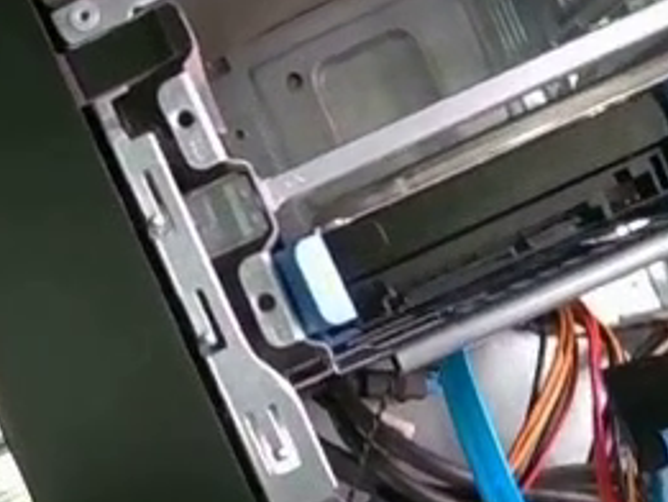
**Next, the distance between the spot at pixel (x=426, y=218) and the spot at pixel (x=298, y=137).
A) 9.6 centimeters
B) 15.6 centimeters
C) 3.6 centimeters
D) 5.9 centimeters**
B

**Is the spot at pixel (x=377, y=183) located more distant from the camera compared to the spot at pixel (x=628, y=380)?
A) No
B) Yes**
B

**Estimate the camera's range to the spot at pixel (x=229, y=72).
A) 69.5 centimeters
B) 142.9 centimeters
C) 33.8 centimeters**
C

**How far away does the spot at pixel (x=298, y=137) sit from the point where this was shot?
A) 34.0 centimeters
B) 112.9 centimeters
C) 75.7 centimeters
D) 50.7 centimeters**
A

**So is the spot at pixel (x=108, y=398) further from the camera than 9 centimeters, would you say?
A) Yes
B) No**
A

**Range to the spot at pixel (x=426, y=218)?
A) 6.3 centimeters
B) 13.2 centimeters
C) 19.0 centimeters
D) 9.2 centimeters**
C

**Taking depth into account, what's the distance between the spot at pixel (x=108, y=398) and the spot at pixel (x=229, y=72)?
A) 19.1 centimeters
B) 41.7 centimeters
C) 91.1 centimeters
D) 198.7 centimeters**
A

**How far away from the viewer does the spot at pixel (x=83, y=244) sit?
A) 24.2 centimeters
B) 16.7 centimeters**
B

